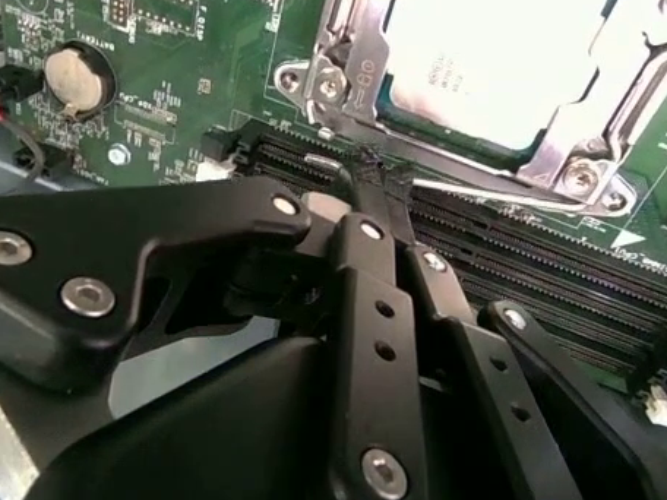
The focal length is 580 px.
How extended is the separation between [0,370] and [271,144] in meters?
0.113

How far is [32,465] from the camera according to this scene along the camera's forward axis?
0.199 ft

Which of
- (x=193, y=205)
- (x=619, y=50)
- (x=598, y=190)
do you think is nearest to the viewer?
(x=193, y=205)

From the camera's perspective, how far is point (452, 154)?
0.154m

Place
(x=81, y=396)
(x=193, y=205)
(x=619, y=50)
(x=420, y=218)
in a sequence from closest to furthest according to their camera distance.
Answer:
(x=81, y=396), (x=193, y=205), (x=619, y=50), (x=420, y=218)

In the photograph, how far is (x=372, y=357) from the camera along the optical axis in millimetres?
80

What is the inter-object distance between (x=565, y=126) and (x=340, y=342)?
9.1 cm

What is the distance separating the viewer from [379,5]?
0.137 meters

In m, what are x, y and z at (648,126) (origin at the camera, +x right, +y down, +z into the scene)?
(0.077, -0.030, 0.142)

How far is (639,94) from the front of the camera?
0.440 ft

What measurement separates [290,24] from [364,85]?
1.05 inches

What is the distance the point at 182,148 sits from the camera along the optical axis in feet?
0.608

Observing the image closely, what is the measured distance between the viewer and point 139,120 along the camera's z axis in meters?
0.184

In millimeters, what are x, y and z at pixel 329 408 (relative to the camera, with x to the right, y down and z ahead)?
(0, 19, 71)

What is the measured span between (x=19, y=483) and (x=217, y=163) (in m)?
0.114

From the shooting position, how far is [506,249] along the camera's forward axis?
17.1 centimetres

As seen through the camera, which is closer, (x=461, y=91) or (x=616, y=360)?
(x=461, y=91)

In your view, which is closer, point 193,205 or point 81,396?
point 81,396

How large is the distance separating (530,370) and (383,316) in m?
0.033

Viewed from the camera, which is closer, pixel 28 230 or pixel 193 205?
pixel 28 230

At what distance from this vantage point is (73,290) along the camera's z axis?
70 millimetres

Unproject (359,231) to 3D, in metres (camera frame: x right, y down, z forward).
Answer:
(0.005, -0.004, 0.115)
